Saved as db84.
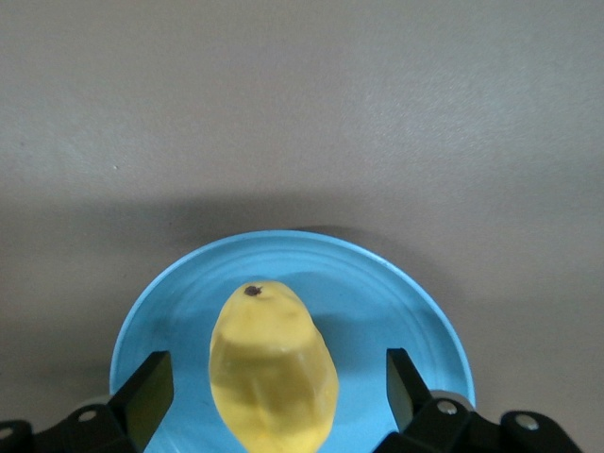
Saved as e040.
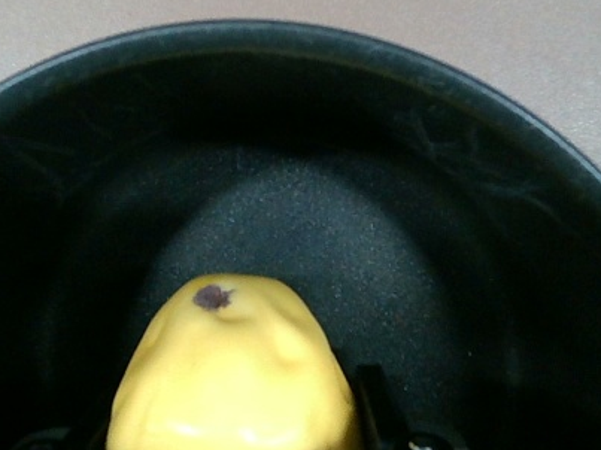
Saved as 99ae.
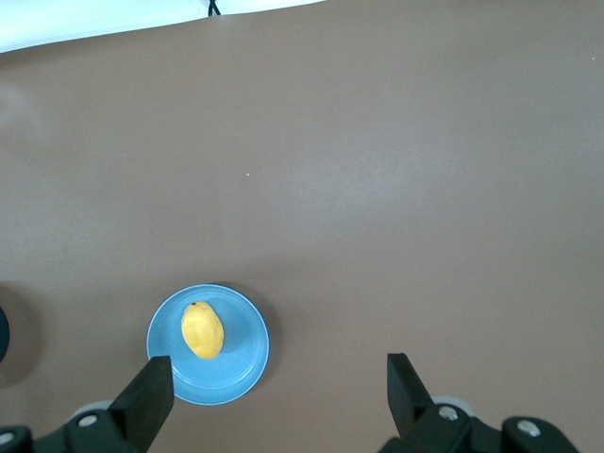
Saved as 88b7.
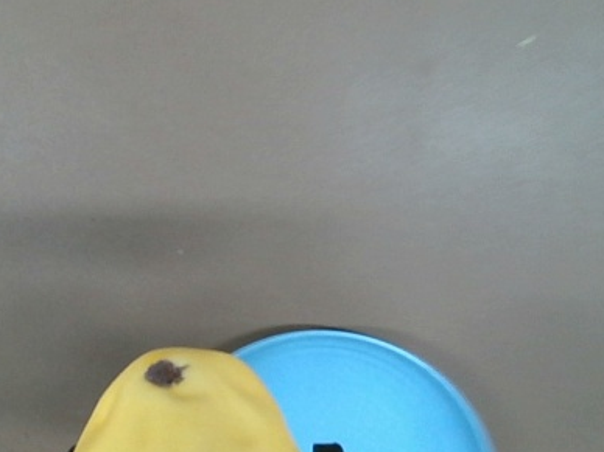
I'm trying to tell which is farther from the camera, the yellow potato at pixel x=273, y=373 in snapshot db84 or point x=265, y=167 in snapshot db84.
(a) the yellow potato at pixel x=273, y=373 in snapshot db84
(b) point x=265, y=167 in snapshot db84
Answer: b
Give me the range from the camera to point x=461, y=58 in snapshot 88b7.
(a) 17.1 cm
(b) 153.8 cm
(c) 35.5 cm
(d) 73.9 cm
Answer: c
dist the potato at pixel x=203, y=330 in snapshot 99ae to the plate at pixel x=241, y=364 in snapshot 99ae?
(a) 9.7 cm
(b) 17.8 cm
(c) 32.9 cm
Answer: a
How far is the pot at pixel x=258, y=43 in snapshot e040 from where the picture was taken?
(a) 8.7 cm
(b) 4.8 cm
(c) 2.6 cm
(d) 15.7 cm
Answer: a
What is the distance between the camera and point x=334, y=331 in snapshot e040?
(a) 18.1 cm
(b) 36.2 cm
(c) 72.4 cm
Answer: a
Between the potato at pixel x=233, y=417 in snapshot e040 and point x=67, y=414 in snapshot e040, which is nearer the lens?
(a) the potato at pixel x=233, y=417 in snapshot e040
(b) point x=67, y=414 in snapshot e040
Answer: a
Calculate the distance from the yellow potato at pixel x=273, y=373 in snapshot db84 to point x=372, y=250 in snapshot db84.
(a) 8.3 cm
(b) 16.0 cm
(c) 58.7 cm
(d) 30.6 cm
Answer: a
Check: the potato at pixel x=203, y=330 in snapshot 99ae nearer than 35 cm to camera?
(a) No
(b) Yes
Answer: a
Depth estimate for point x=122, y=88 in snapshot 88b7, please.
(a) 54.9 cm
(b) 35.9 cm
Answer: b
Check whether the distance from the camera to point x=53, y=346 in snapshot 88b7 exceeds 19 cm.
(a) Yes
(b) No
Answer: a
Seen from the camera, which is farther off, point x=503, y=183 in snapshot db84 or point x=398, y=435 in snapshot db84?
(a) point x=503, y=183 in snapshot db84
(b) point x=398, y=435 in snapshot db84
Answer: a
